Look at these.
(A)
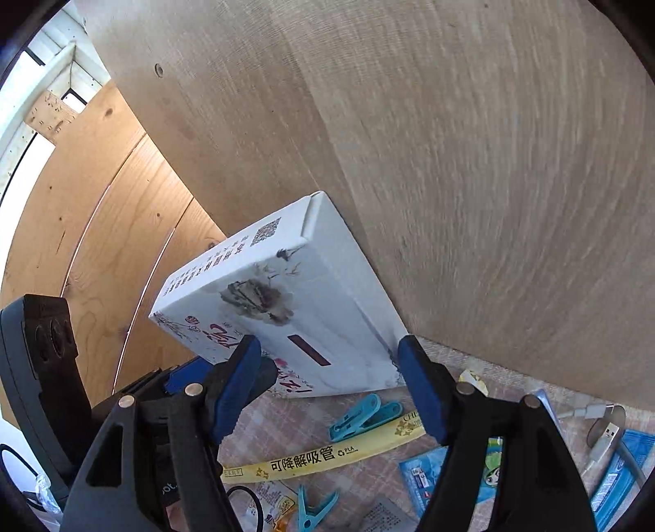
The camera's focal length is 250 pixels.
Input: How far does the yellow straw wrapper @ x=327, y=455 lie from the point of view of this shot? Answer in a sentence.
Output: Measured from the camera, the yellow straw wrapper @ x=327, y=455 is 148 millimeters away.
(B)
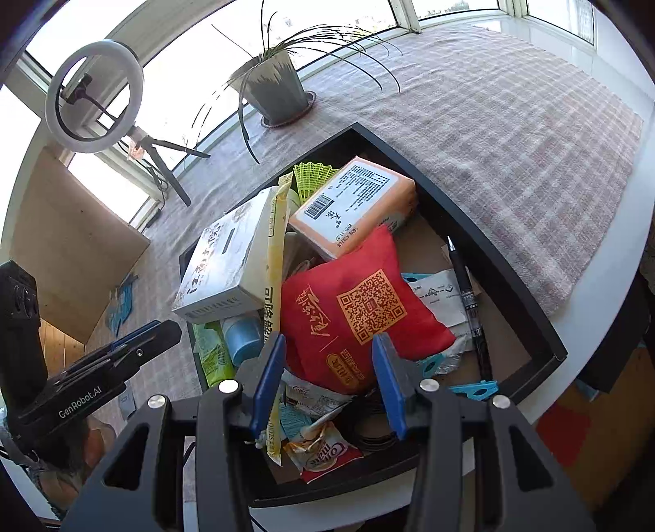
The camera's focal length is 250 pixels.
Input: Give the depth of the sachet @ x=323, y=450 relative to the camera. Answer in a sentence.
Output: The sachet @ x=323, y=450 sits 184 millimeters from the camera.
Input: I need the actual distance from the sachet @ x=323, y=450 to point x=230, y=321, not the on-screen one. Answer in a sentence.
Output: The vector from the sachet @ x=323, y=450 to point x=230, y=321 has a length of 148 millimeters.
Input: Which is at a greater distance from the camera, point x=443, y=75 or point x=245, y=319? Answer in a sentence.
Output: In this photo, of point x=443, y=75 and point x=245, y=319, the more distant one is point x=443, y=75.
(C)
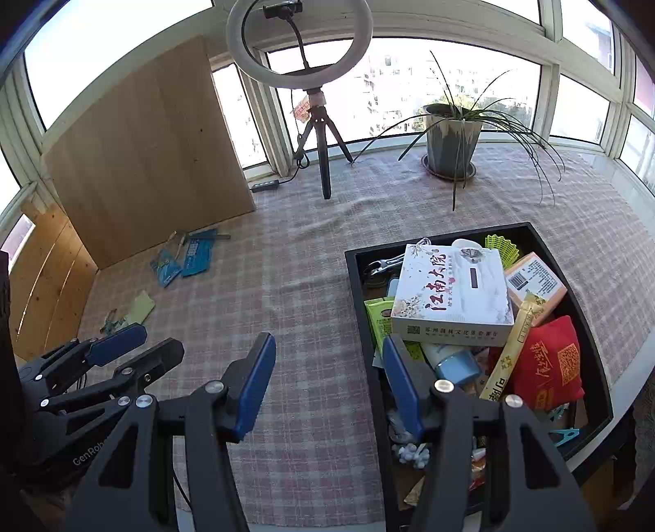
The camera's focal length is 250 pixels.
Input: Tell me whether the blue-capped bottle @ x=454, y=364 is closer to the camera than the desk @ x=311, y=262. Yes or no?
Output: Yes
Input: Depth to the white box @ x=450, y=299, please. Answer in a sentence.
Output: The estimated depth of the white box @ x=450, y=299 from the camera is 219 millimeters.
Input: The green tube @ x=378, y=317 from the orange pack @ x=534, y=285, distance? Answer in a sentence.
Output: From the green tube @ x=378, y=317 to the orange pack @ x=534, y=285 it is 216 millimeters.
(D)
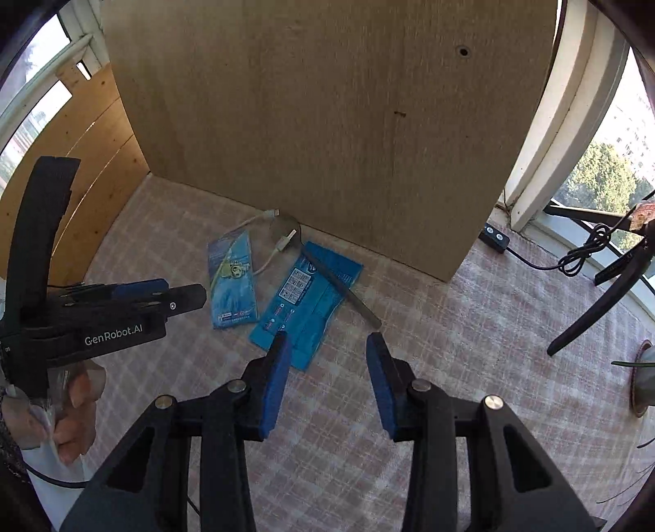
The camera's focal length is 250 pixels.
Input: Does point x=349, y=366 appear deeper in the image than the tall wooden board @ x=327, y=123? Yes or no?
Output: Yes
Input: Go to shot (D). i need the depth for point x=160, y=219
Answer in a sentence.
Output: Seen from the camera, point x=160, y=219 lies at a depth of 331 millimeters.
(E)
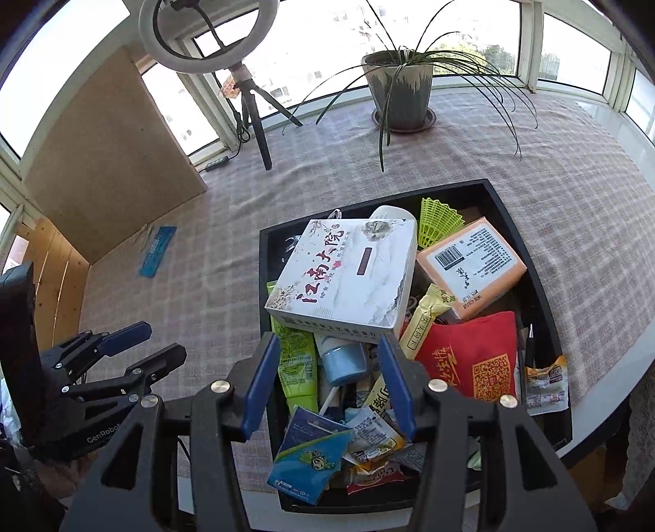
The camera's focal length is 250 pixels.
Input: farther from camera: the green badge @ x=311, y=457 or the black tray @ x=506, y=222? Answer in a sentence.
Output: Between the green badge @ x=311, y=457 and the black tray @ x=506, y=222, the object deeper in the scene is the black tray.
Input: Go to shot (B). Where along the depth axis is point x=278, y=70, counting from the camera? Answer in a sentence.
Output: Point x=278, y=70 appears at a camera distance of 333 millimeters.
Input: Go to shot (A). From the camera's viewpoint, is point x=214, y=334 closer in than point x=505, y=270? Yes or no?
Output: No
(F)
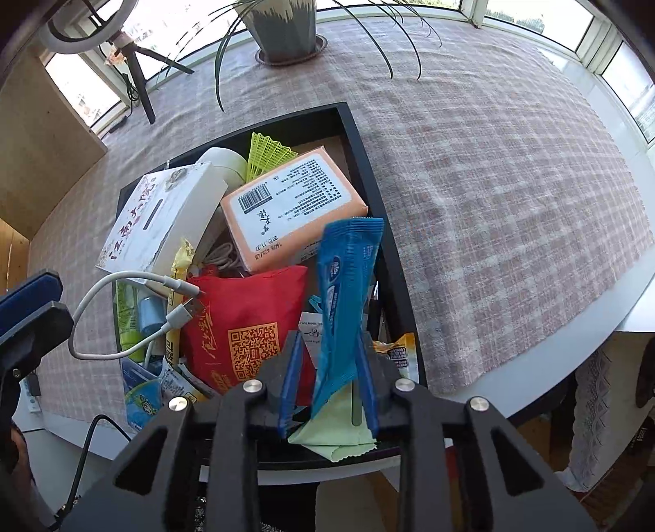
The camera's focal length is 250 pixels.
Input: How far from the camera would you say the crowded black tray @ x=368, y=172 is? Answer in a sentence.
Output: Looking through the camera, the crowded black tray @ x=368, y=172 is about 214 millimeters away.
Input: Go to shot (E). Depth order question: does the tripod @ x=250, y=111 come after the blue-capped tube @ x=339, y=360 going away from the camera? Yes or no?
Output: Yes
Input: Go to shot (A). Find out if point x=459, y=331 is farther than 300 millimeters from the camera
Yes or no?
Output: No
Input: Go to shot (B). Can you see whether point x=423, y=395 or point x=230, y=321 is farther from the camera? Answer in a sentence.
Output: Out of point x=423, y=395 and point x=230, y=321, the one further from the camera is point x=230, y=321.
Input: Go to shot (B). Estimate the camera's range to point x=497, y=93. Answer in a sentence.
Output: Measured from the camera, point x=497, y=93 is 281 millimeters away.
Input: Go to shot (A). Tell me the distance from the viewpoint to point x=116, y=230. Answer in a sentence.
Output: From where the picture was taken, point x=116, y=230 is about 179 millimeters away.
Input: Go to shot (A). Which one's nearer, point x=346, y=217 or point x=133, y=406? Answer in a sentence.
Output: Weighing point x=346, y=217 against point x=133, y=406 for camera distance, the nearer is point x=133, y=406.
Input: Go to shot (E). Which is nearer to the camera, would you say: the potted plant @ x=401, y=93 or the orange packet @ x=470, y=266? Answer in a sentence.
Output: In the comparison between the potted plant @ x=401, y=93 and the orange packet @ x=470, y=266, the closer to the camera is the orange packet.
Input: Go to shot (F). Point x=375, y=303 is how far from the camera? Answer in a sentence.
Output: From the lens, point x=375, y=303 is about 214 millimeters away.
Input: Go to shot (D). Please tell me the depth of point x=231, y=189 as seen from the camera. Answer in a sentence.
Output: Point x=231, y=189 appears at a camera distance of 300 millimeters.
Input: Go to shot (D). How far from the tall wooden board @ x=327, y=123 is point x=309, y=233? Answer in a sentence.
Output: The segment joining point x=309, y=233 and the tall wooden board @ x=327, y=123 has a length of 131 millimeters.
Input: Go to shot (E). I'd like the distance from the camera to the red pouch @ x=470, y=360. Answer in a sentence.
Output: The distance from the camera to the red pouch @ x=470, y=360 is 164 millimeters.
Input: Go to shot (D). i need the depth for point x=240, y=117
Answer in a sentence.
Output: Looking through the camera, point x=240, y=117 is about 199 millimeters away.
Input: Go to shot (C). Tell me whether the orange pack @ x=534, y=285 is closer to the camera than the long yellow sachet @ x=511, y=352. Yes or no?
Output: No
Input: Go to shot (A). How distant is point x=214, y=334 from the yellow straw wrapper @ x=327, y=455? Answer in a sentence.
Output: Going straight from the yellow straw wrapper @ x=327, y=455 to point x=214, y=334 covers 118 millimeters.
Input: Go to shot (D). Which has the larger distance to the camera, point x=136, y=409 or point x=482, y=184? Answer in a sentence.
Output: Looking at point x=136, y=409 and point x=482, y=184, the one further back is point x=136, y=409.
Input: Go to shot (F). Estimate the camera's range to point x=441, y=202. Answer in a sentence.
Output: As far as I can tell, point x=441, y=202 is 246 millimeters from the camera.
